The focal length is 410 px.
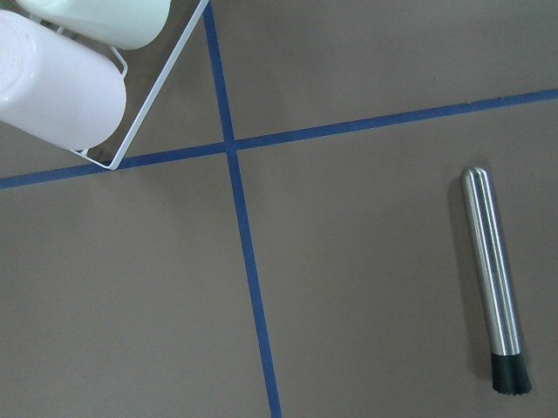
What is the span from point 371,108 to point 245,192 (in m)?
0.145

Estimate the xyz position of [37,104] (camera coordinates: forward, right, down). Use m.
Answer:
(0.239, -0.143, -0.064)

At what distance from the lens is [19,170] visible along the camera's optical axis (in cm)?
37.8

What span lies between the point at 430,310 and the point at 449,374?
0.063 meters

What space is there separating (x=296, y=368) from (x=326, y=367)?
2.9 centimetres

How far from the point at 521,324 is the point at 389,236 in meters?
0.153

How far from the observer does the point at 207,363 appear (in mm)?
379

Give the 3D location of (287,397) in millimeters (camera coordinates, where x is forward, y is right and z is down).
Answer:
(380, 7, 175)

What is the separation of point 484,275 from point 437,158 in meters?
0.118

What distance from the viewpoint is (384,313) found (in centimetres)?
38.4

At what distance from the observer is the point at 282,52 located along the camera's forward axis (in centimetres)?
38.7

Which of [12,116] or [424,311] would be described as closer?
[12,116]

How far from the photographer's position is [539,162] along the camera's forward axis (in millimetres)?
391

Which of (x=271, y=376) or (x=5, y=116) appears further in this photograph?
(x=271, y=376)

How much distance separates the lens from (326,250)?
38.4 centimetres

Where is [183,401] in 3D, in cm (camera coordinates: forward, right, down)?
(37.7, -8.9, 17.7)

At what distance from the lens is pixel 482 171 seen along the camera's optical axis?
0.376 meters

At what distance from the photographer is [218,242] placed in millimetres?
382

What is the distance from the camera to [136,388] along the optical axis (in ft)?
1.235

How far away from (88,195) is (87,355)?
149mm
